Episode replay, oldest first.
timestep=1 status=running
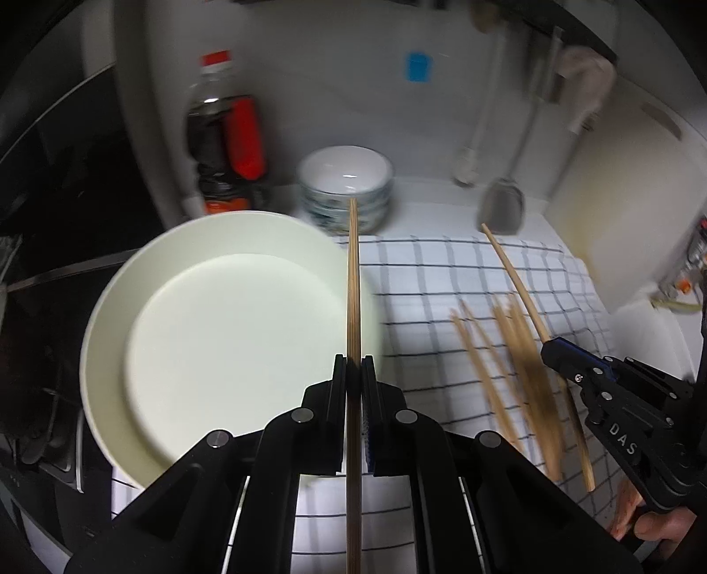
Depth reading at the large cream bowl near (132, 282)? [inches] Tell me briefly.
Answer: Looks like 9.0 inches.
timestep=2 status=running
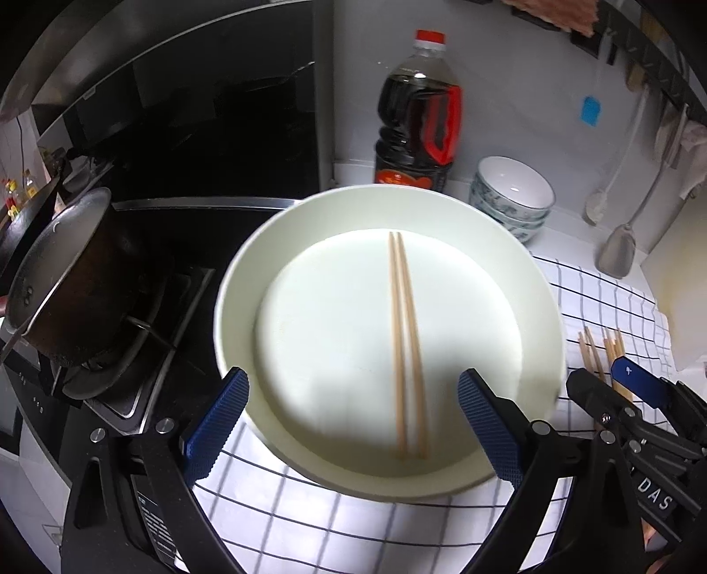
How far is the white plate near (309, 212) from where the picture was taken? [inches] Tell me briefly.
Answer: 10.6 inches, roughly.
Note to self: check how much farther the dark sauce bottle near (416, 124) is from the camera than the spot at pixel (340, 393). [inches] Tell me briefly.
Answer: 1.5 inches.
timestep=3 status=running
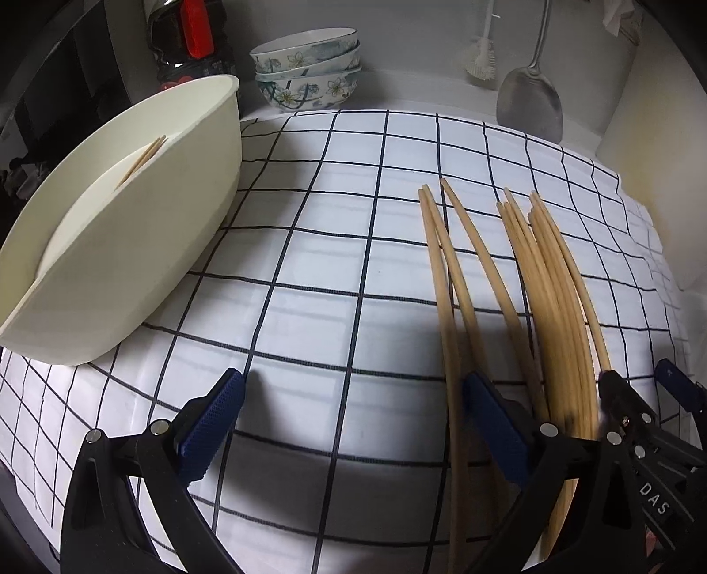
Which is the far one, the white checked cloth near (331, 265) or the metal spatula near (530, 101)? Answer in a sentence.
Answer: My answer is the metal spatula.
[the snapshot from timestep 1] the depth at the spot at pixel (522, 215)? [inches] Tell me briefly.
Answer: 15.2 inches.
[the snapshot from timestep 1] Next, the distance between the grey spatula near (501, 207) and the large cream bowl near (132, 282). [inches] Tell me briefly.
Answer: About 20.1 inches, straight-line.
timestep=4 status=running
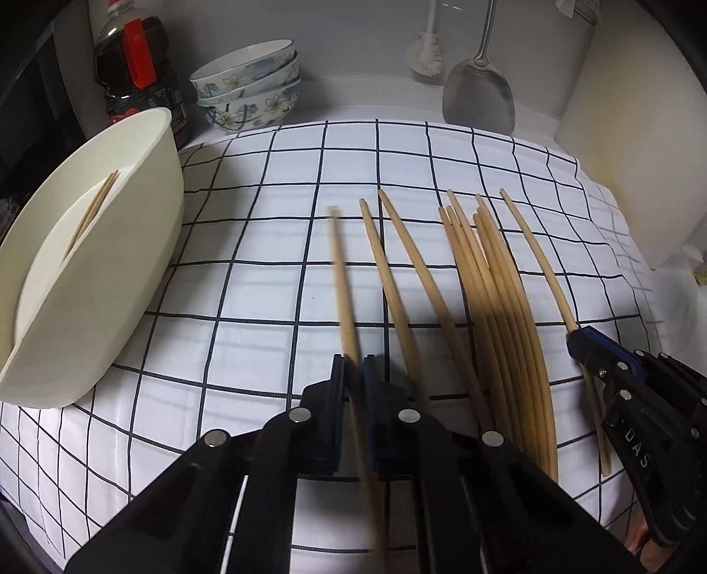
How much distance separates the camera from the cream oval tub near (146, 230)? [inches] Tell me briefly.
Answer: Looks like 4.5 inches.
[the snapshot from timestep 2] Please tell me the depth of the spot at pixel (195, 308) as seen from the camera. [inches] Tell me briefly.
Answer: About 10.9 inches from the camera.
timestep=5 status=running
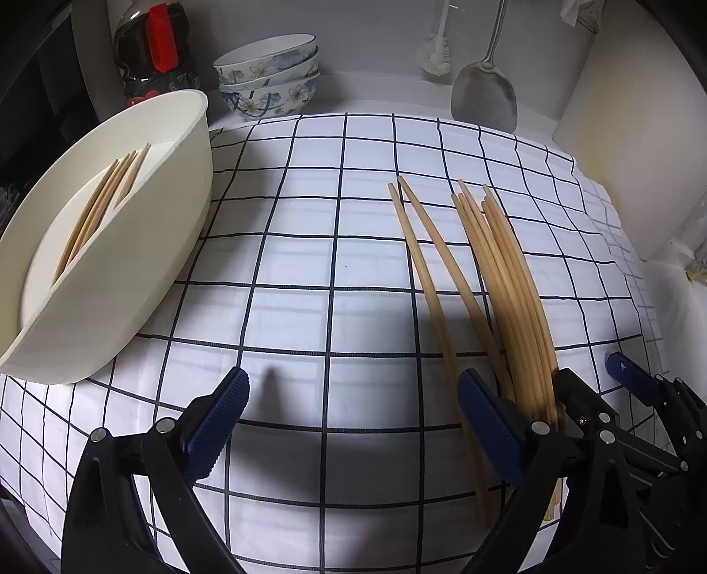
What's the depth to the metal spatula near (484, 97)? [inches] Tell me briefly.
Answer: Maybe 8.8 inches.
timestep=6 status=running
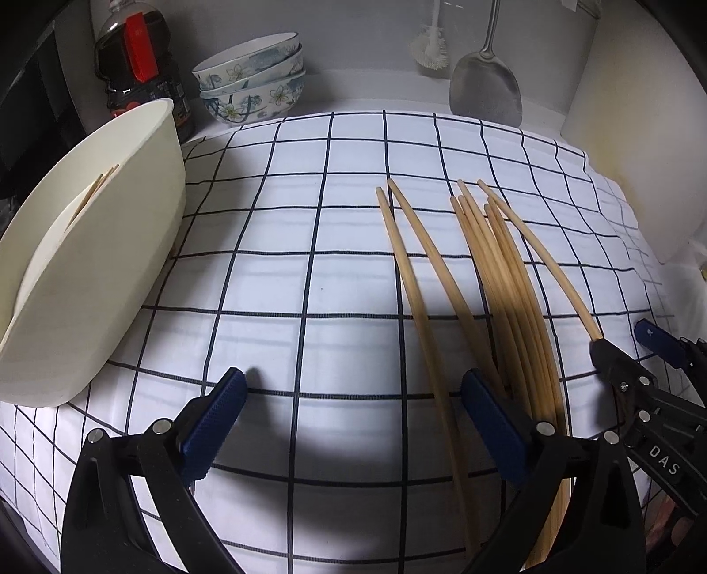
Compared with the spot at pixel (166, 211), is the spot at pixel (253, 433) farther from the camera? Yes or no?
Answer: no
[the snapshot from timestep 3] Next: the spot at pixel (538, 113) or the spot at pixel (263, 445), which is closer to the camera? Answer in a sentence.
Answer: That's the spot at pixel (263, 445).
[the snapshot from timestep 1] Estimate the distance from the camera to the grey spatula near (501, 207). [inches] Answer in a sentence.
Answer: I'd estimate 14.2 inches.
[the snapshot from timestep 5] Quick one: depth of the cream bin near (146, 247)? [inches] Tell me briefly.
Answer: Depth: 4.0 inches.
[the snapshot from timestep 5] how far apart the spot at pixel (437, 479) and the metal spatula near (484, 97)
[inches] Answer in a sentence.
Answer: They're about 14.1 inches apart.
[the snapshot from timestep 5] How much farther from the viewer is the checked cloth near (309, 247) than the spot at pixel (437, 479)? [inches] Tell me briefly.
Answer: 2.5 inches.
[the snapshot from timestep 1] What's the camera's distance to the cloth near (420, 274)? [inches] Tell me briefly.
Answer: 13.2 inches or so.
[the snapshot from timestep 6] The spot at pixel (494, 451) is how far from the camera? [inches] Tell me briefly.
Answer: Approximately 2.8 inches.
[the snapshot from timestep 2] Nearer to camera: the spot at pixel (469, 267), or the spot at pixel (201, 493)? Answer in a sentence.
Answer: That's the spot at pixel (201, 493).
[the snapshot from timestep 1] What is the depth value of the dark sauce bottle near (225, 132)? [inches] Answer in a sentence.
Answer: It's about 9.0 inches away.
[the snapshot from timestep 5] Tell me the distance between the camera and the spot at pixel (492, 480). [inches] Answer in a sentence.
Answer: I'd say 4.1 inches.
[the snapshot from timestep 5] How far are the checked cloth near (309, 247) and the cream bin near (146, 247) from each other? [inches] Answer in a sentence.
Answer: I'd say 3.9 inches.
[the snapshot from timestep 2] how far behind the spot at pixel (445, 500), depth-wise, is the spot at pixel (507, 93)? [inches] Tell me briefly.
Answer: 3.1 inches, approximately.
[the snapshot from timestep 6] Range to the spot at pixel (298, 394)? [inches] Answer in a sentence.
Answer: I'd estimate 4.4 inches.
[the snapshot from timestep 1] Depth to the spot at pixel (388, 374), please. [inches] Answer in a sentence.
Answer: The spot at pixel (388, 374) sits about 10.5 inches away.
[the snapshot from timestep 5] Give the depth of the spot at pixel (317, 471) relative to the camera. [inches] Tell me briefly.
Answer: 4.2 inches.
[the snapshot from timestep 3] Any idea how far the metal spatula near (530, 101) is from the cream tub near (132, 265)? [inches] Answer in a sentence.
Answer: The distance is about 14.3 inches.
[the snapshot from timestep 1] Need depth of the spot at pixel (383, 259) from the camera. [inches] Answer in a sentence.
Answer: It's 13.3 inches away.
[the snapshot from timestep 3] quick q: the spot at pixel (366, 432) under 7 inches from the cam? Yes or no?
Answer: yes
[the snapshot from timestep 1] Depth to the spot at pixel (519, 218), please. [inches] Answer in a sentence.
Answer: I'd estimate 15.1 inches.
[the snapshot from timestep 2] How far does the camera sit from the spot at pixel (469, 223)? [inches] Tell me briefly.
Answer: Approximately 10.8 inches.
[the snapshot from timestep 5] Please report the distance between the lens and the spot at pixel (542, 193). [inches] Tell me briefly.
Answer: Roughly 8.8 inches.
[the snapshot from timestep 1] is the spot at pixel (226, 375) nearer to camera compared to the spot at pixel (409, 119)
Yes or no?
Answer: yes
